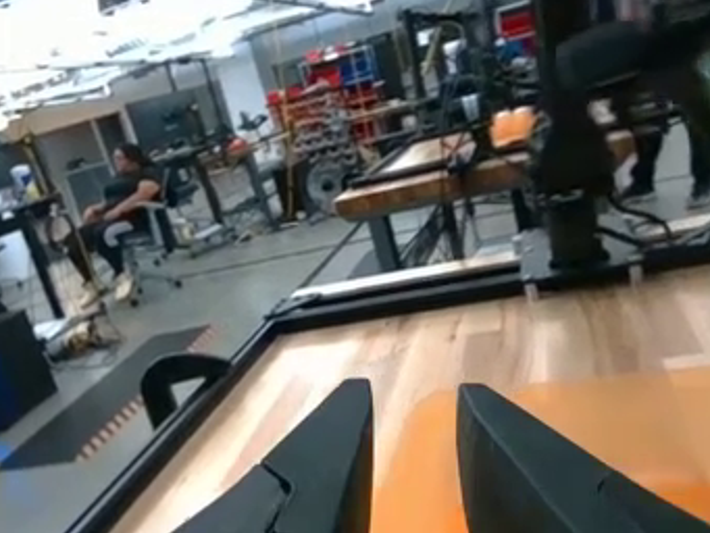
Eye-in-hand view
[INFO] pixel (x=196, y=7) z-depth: 202 inches
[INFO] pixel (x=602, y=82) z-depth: 13 inches
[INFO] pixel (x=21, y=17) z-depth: 193 inches
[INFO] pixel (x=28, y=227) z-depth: 161 inches
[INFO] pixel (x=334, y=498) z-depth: 3 inches
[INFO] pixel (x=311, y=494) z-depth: 3 inches
